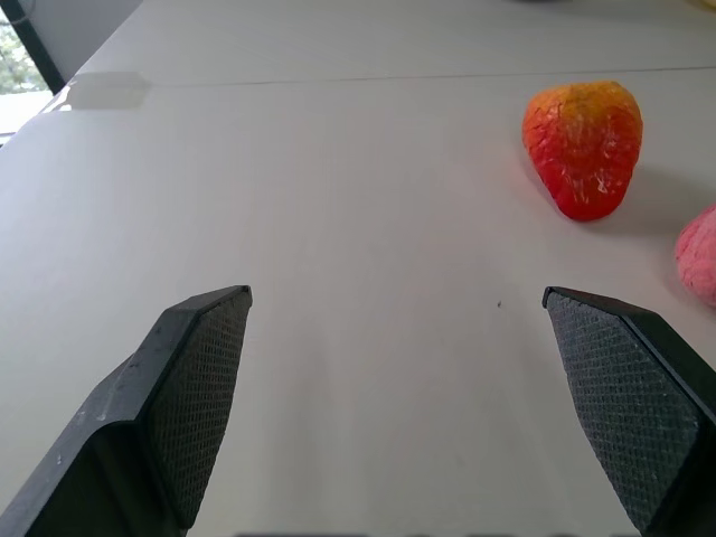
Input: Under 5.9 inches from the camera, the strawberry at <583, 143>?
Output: Nope
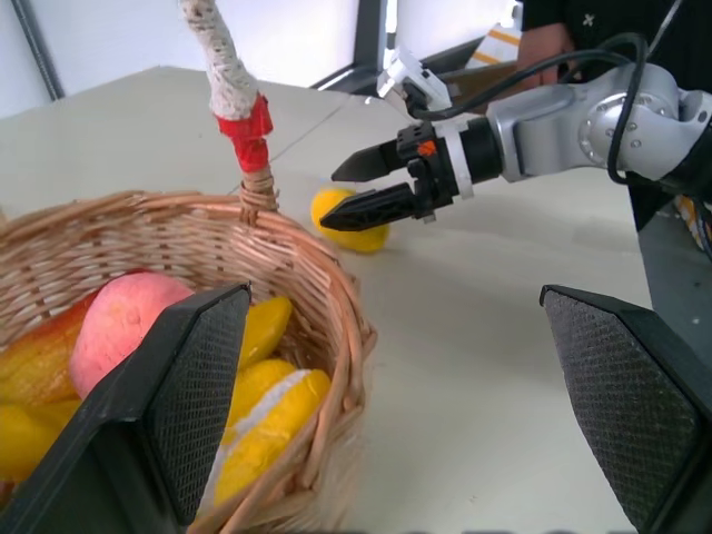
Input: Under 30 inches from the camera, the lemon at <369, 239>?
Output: Yep
